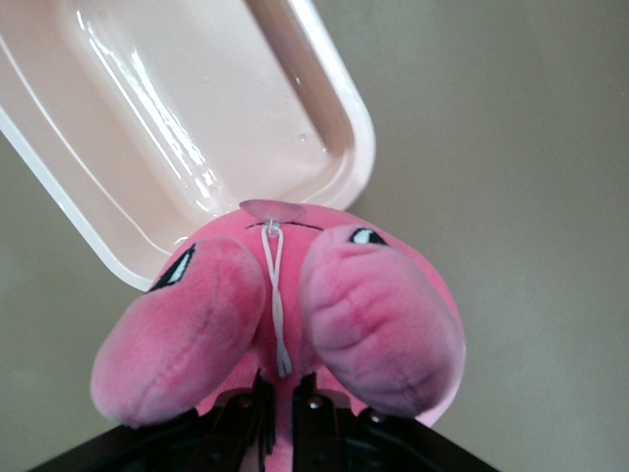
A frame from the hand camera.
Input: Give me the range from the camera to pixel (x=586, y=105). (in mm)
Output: ~391 millimeters
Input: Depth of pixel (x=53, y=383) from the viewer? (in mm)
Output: ~513 millimeters
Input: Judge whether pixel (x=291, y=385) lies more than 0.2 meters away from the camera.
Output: No
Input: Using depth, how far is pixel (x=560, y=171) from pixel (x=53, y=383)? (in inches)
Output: ~27.1 inches
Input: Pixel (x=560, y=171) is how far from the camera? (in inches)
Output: ~16.2 inches
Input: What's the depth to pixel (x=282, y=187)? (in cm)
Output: ~42.4 centimeters
